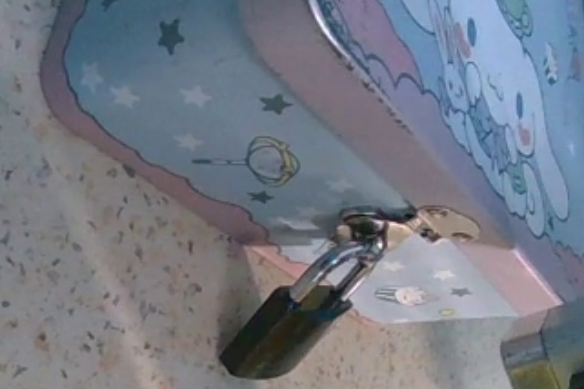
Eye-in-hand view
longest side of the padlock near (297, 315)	52 millimeters
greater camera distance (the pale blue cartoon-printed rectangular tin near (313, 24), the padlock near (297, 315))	the padlock
